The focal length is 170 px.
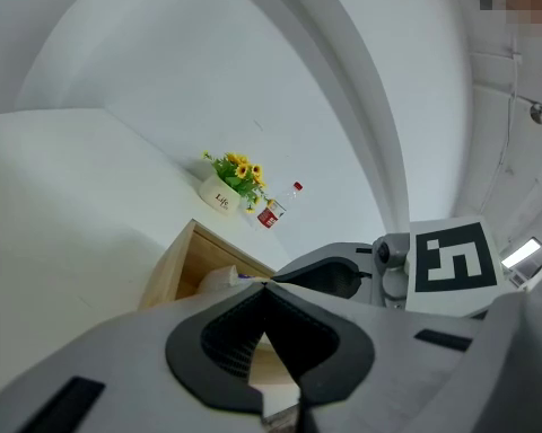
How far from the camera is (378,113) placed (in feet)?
1.96

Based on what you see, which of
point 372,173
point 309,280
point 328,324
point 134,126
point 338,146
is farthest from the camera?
point 372,173

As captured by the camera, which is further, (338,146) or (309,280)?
(338,146)

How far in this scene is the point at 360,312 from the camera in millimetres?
66

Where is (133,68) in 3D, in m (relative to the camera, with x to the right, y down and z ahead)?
(-0.386, -0.413, 0.293)

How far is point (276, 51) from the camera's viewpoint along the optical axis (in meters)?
0.41

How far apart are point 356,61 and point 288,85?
0.904ft

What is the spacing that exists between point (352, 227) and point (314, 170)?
0.60 metres

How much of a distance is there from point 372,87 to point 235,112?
0.53m

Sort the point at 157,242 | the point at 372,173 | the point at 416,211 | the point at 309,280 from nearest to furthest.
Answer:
the point at 309,280 → the point at 157,242 → the point at 372,173 → the point at 416,211

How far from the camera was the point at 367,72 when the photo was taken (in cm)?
45.1

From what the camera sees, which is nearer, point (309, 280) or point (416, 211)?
point (309, 280)

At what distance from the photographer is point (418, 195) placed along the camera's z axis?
104.0 cm

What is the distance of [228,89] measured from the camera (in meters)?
0.44

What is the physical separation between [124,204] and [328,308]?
0.28 meters

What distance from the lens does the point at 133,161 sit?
0.961ft

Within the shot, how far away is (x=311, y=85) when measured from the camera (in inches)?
20.27

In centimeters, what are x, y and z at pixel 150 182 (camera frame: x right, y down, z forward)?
(-24.6, -6.8, 30.0)

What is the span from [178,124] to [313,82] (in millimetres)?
495

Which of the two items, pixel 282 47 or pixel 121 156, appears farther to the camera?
pixel 282 47

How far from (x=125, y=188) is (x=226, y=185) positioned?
0.25 meters

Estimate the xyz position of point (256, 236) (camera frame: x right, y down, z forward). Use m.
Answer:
(-0.046, 0.065, 0.558)

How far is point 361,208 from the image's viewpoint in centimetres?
104.6
